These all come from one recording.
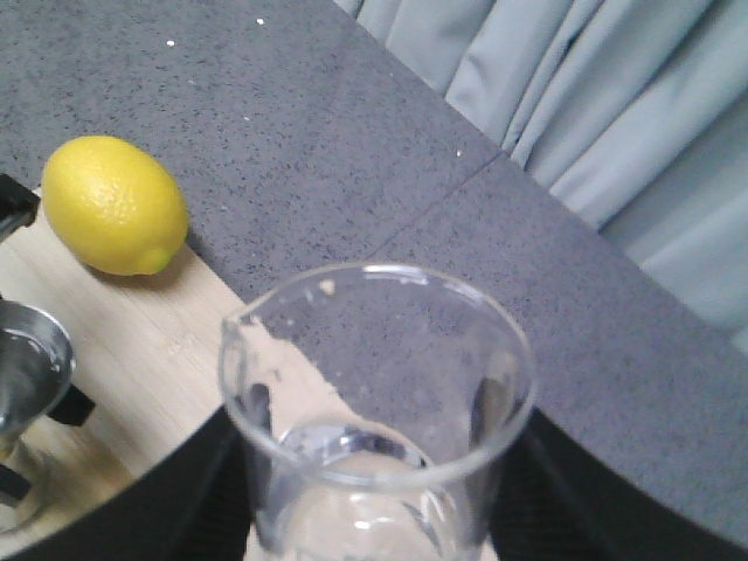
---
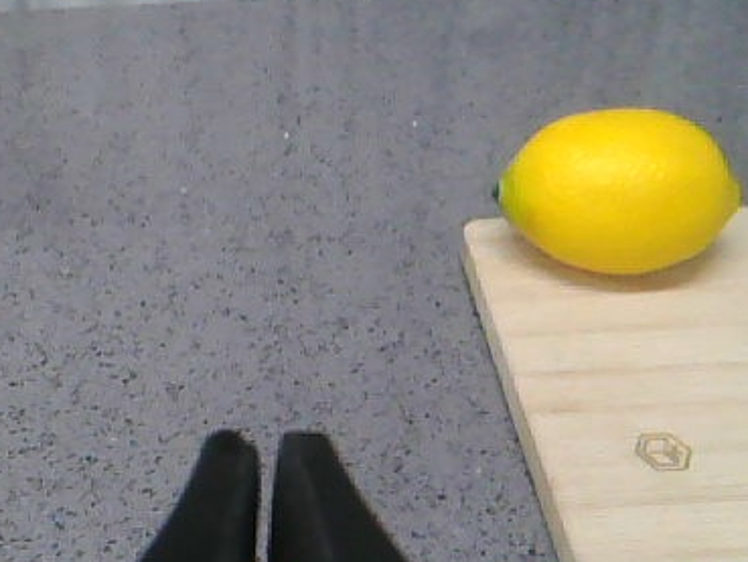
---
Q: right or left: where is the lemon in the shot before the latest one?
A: Left.
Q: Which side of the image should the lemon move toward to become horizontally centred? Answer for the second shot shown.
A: Left.
